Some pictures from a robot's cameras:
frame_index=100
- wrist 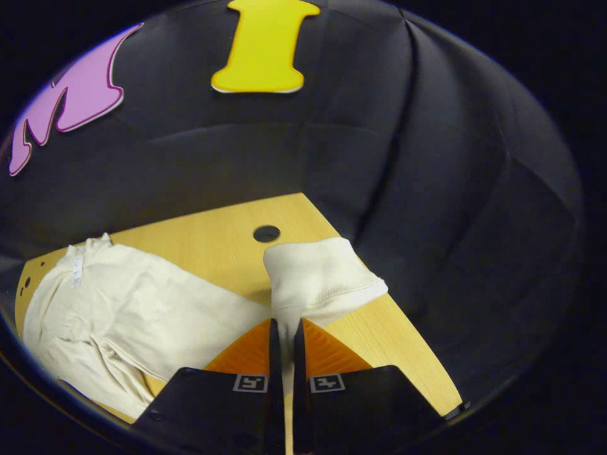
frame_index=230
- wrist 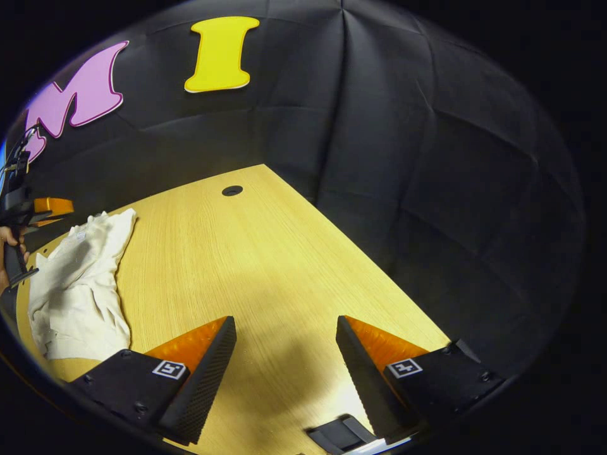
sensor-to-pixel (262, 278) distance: 10.8 inches
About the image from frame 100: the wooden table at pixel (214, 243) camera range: 14.5 inches
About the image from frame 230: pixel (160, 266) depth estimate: 11.1 inches
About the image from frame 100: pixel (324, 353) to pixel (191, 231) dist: 15.8 inches
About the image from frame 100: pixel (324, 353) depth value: 3.5 inches
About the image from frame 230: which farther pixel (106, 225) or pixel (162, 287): pixel (106, 225)
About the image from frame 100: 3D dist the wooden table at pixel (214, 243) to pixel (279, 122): 12.0 inches
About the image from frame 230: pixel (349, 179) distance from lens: 23.8 inches
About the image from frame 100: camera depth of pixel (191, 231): 15.4 inches
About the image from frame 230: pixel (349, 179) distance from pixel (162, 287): 22.7 inches
